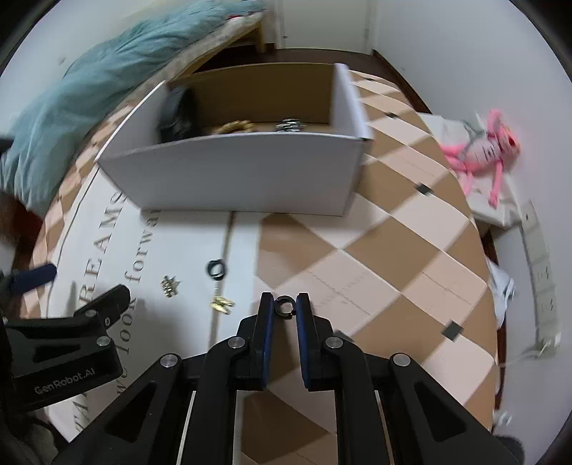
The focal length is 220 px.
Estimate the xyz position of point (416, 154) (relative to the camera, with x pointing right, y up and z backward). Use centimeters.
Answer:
(13.4, 9.0, -18.1)

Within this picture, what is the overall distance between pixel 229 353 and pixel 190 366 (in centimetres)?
1.6

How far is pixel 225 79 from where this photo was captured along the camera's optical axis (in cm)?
16.1

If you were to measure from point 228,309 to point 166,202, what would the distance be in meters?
0.096

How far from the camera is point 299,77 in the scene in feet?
0.518

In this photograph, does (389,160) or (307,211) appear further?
(389,160)

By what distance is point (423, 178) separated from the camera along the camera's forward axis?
0.167m

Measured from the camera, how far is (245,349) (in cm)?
7.1

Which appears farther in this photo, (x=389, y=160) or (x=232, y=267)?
(x=389, y=160)

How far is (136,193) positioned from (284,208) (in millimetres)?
118

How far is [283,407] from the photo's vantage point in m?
0.103

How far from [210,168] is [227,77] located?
4.74 inches

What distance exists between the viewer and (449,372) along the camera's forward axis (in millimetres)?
96

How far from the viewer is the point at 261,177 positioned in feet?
0.407

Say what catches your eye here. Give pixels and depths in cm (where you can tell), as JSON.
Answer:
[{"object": "tablecloth", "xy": [375, 250], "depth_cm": 14.2}, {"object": "blurred toy", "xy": [482, 150]}, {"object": "box", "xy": [243, 171], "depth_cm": 12.1}]

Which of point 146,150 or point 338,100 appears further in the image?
point 338,100

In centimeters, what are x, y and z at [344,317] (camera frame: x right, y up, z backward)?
(3.6, -4.5, -12.5)

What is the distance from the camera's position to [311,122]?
201 mm
